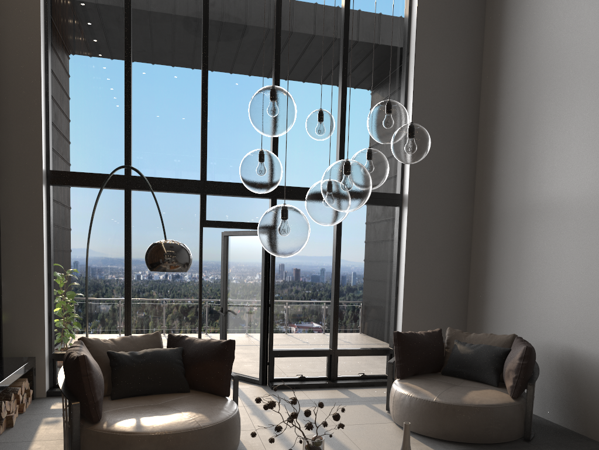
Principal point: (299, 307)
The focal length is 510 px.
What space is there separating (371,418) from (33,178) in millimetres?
4407

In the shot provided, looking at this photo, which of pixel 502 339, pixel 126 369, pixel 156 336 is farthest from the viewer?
pixel 502 339

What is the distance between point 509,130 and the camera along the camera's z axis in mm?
6087

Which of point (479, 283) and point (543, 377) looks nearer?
point (543, 377)

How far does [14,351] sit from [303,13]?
205 inches

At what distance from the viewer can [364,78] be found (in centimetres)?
655

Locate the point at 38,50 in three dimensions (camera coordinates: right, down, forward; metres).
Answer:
(-2.75, -2.71, 5.39)

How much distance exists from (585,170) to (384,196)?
237 cm

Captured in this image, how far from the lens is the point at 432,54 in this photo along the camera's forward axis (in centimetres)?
645

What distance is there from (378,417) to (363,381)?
1355 mm

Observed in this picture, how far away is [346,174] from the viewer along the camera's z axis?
2267mm

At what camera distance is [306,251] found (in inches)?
259

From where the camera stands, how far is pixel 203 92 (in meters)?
5.98

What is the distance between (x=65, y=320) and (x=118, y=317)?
59cm

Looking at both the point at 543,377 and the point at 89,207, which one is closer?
the point at 543,377

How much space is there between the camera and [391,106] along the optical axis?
2600mm

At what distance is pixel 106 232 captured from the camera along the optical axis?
597cm

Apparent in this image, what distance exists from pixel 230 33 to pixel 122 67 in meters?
1.34

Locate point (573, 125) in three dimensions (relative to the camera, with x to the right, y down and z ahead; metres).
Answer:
(2.74, -1.83, 5.13)

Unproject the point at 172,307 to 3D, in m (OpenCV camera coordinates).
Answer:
(-1.54, -0.01, 6.23)

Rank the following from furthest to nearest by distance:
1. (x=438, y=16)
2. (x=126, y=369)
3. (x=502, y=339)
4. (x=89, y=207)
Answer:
(x=438, y=16) → (x=89, y=207) → (x=502, y=339) → (x=126, y=369)

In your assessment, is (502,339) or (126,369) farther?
(502,339)

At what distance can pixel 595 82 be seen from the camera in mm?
4860
